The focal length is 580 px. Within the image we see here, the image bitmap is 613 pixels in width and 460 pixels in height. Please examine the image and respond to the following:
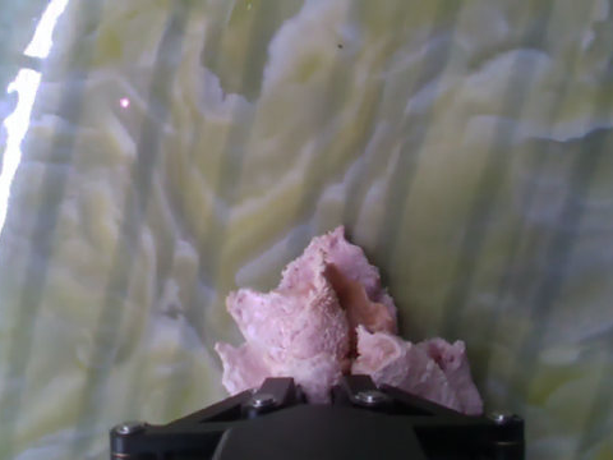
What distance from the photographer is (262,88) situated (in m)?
0.27

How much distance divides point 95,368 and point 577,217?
0.792ft

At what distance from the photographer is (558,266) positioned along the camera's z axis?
264 millimetres

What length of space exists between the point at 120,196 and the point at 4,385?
0.11 meters

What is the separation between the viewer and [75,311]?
28.7 cm

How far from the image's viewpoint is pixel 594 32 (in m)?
0.25

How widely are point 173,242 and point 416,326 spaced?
4.85 inches

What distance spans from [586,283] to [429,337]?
3.02 inches

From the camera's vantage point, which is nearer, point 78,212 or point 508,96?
point 508,96

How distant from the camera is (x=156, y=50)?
26.8 cm

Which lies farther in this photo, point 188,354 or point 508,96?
point 188,354

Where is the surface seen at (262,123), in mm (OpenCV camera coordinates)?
(-20, -49, 268)

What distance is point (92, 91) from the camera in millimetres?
273

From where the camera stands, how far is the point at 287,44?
26.2 centimetres

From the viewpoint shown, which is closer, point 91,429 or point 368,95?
point 368,95

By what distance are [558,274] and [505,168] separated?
0.06 metres

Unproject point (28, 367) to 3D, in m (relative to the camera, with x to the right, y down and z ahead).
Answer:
(-0.137, 0.068, 0.293)

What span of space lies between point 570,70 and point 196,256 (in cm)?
19.1

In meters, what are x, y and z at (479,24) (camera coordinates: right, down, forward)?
(0.077, -0.091, 0.254)

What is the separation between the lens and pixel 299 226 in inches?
10.73

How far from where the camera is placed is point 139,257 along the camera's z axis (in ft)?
0.92
